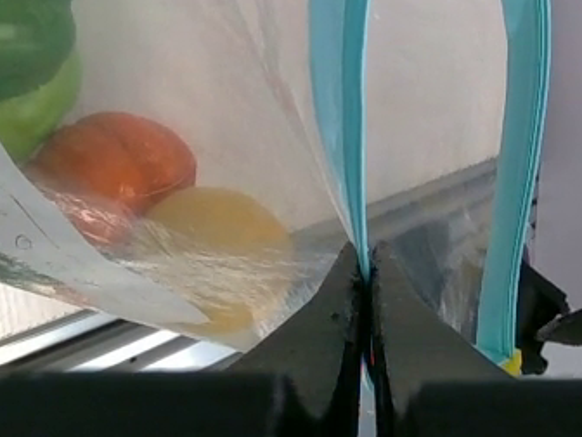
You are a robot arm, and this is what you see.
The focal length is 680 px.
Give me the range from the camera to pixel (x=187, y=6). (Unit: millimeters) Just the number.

369

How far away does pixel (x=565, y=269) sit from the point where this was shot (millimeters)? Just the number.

758

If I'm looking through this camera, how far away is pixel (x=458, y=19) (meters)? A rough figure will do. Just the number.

0.56

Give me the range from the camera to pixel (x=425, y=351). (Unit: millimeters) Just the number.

87

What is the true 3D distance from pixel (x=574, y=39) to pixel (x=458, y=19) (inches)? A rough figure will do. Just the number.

8

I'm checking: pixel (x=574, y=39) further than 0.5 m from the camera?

Yep

